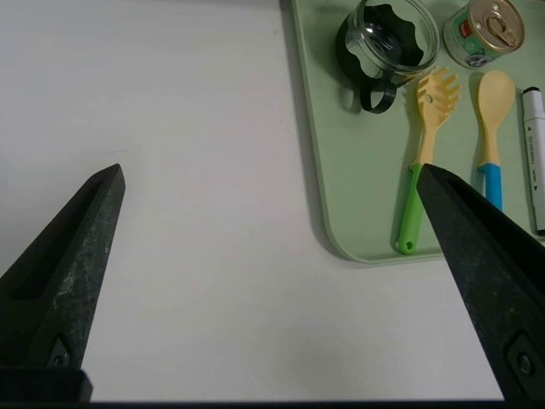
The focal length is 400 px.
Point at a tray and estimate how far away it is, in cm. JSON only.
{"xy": [365, 142], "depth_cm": 33.2}
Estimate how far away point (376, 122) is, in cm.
34.0
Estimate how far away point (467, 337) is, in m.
0.318
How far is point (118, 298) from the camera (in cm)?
25.2
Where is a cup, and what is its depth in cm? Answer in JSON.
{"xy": [373, 65], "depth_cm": 30.6}
